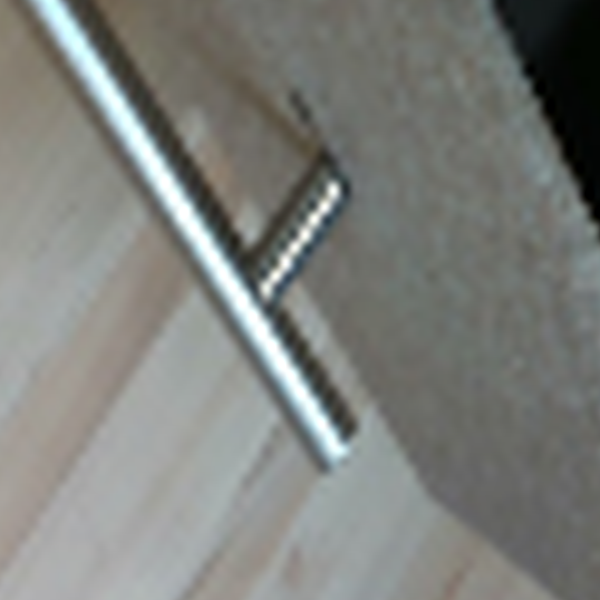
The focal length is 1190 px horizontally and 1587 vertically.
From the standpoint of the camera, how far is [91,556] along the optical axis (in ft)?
1.832

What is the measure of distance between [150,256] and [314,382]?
12.24 inches

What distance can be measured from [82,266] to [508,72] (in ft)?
1.339

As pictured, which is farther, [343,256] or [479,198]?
[343,256]

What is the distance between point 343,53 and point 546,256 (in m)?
0.049

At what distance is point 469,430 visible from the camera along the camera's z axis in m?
0.289

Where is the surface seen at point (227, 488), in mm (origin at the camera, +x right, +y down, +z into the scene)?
(-35, 68, 580)

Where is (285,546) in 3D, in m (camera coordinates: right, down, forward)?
(-0.007, 0.092, 0.594)

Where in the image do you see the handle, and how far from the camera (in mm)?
(101,101), 236 mm

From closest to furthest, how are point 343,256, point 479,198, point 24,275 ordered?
point 479,198
point 343,256
point 24,275

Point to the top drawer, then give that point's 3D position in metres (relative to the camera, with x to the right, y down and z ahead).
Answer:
(372, 275), at (0.017, -0.004, 0.281)

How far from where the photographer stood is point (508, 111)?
6.34 inches

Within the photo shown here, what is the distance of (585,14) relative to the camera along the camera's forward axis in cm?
35.4

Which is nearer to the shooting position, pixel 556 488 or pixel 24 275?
pixel 556 488

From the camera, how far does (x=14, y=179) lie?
53.3 cm

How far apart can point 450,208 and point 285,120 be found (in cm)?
7.2

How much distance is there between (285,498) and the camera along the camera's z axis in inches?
23.32

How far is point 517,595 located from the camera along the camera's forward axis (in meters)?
0.649

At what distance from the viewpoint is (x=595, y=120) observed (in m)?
0.338
